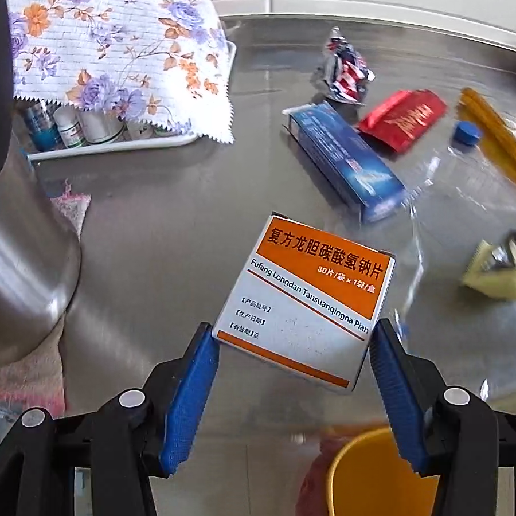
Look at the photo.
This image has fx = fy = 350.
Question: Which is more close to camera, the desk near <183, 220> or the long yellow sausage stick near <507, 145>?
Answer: The desk

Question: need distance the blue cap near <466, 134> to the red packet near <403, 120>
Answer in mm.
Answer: Approximately 76 millimeters

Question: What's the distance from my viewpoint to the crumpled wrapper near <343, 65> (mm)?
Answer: Approximately 349 millimeters

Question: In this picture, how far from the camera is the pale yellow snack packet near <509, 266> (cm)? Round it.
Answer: Approximately 21 centimeters

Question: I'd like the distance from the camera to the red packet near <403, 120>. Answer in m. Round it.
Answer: Approximately 0.35 meters

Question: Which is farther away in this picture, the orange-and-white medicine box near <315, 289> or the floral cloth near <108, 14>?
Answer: The floral cloth

